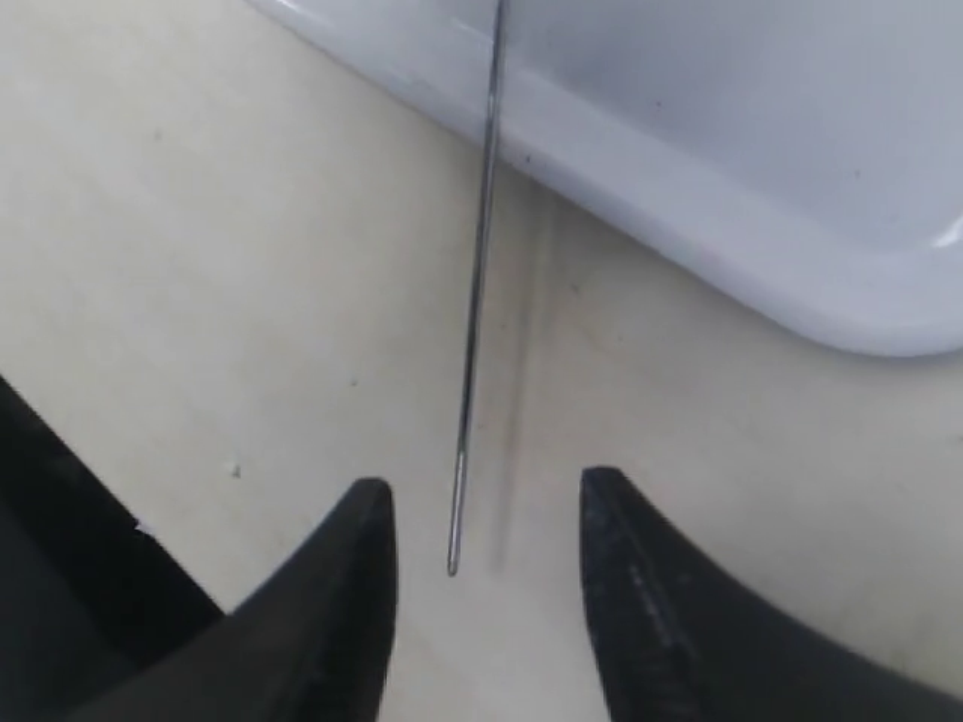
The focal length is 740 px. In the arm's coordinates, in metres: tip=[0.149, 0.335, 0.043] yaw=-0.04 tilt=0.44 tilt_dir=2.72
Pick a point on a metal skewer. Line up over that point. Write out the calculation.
Metal skewer: at (483, 232)
Spot straight below the gripper: (568, 448)
Offset right in the picture: about -0.022 m
Offset up in the picture: about 0.046 m
Picture right, in the arm's axes = (cos(yaw), sin(yaw)) = (cos(-0.04), sin(-0.04)) = (0.999, -0.040)
Picture up, in the arm's axes = (-sin(yaw), cos(yaw)) = (0.040, 0.999)
Move = offset right * picture right + offset up * picture up = -0.022 * (0.999, -0.040) + 0.046 * (0.040, 0.999) = (-0.020, 0.047) m
New position = tip + move = (0.149, 0.335) + (-0.020, 0.047) = (0.129, 0.382) m
Distance to move = sqrt((-0.020)^2 + 0.047^2) = 0.051 m
Lined up already (within 0.02 m)? 0.051 >= 0.02, so no
